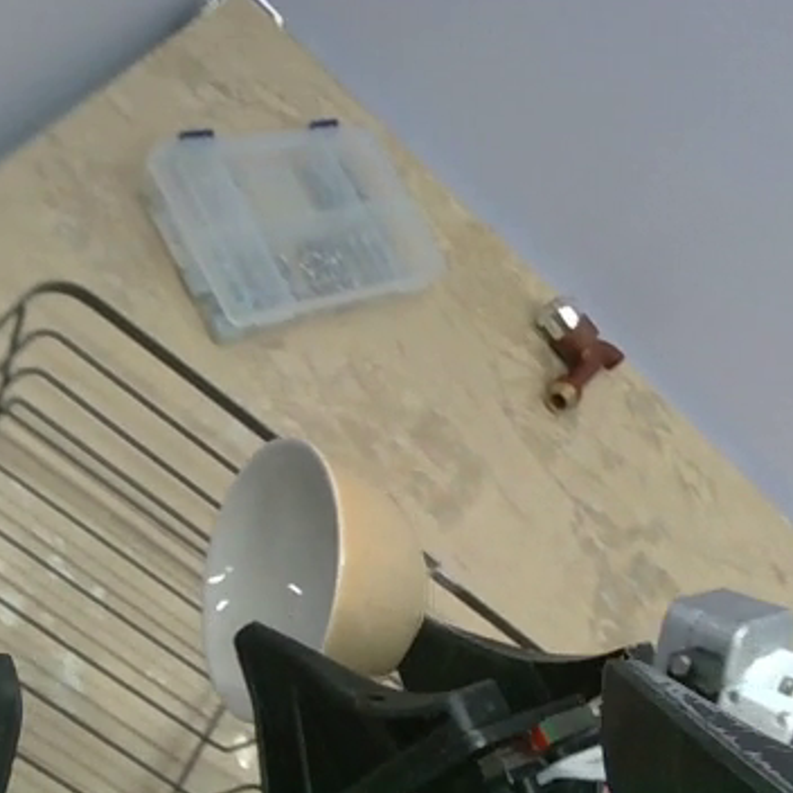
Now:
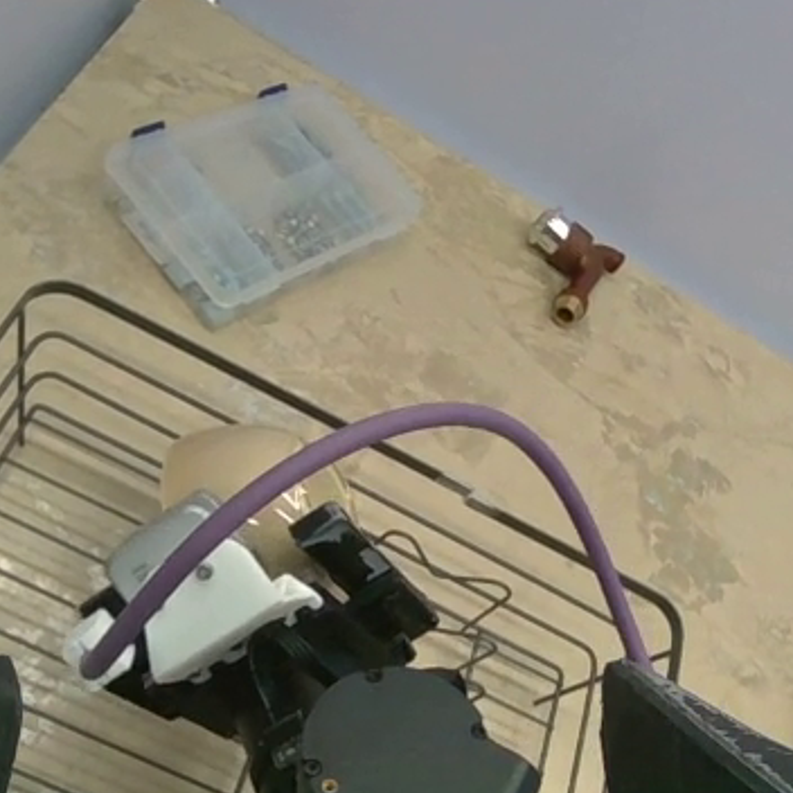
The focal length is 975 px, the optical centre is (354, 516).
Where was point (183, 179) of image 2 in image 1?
[220, 190]
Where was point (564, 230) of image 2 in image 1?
[573, 320]
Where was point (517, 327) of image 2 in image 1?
[510, 404]
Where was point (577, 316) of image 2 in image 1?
[569, 405]
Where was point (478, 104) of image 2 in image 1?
[515, 181]
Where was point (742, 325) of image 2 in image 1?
[719, 445]
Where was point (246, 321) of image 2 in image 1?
[254, 342]
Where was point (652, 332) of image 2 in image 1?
[634, 434]
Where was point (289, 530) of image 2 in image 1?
moved
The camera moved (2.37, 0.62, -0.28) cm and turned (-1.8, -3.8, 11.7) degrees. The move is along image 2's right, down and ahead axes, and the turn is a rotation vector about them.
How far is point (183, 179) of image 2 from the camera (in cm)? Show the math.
In image 1: (220, 190)
Lens distortion: small
Corrected for the turn = (220, 190) rotated by (1.8, 3.8, -11.7) degrees = (218, 187)
Shift in x = 218 − 183 = 35 px
Pixels from centre = 218 − 354 = -136 px
Depth = (focal length × move right − pixels from centre × move ahead) ÷ shift = (975 × 2.37 − (-136) × (-0.28)) ÷ 35 = (2310.75 − 38.08) ÷ 35 = 2272.67 ÷ 35 = 64.9 cm
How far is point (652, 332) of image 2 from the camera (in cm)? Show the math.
In image 1: (634, 434)
Lens distortion: small
Corrected for the turn = (634, 434) rotated by (1.8, 3.8, -11.7) degrees = (680, 338)
Shift in x = 680 − 652 = 28 px
Pixels from centre = 680 − 354 = 326 px
Depth = (focal length × move right − pixels from centre × move ahead) ÷ shift = (975 × 2.37 − 326 × (-0.28)) ÷ 28 = (2310.75 − (-91.28)) ÷ 28 = 2402.03 ÷ 28 = 85.8 cm
